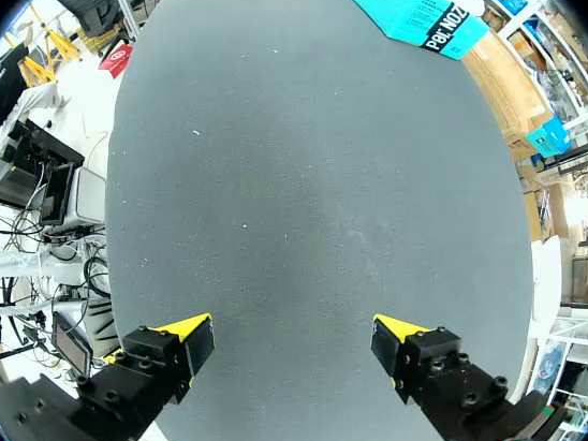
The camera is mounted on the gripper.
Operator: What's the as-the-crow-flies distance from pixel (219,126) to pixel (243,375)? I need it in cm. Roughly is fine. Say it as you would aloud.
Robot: Twenty-five centimetres
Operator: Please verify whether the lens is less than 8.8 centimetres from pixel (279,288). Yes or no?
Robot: No
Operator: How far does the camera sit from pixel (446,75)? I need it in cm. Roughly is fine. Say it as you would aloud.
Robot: Thirty centimetres
